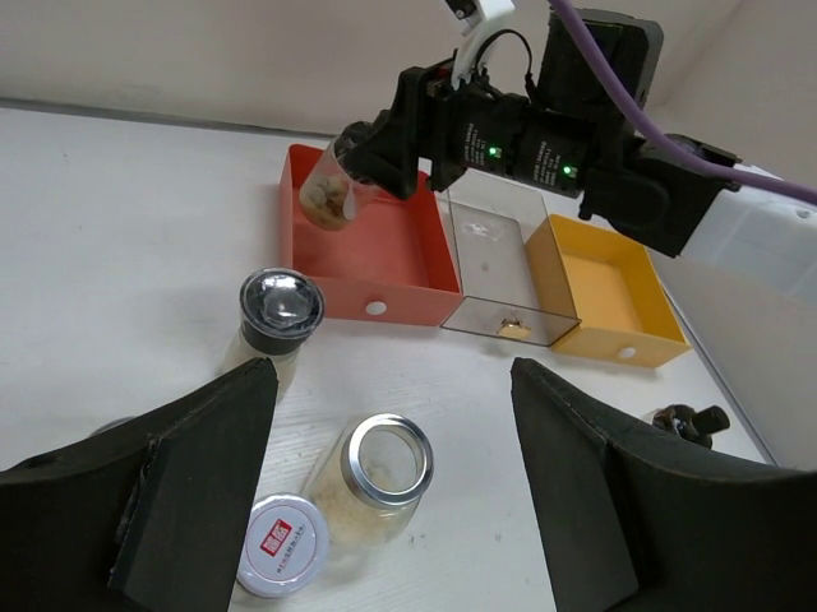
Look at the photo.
Looking at this frame, how far are the fingertips from the silver-rimmed jar at <367, 485>?
Options: 46 centimetres | 22 centimetres
Answer: 22 centimetres
What advance is still needed to bring the fingertips level with the black cap at <282, 302>?
Options: 68 centimetres | 15 centimetres | 32 centimetres
Answer: 15 centimetres
Give the horizontal offset in the image from the fingertips to the black cap at <282, 302>.
Options: left: 9 centimetres | right: 9 centimetres
Answer: left: 9 centimetres
Is the target, the white cap at <285, 551>, left or right of where the fingers are?
Options: left | right
Answer: left
